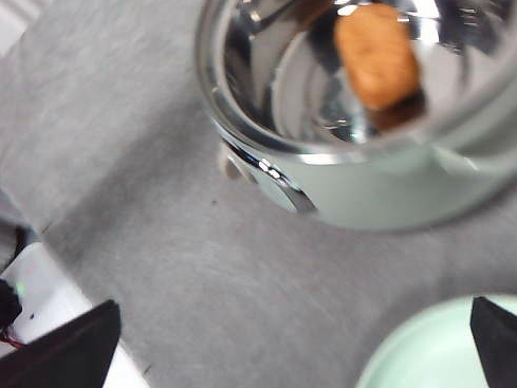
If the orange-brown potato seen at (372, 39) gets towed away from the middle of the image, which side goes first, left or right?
right
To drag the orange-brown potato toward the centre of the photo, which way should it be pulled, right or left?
left
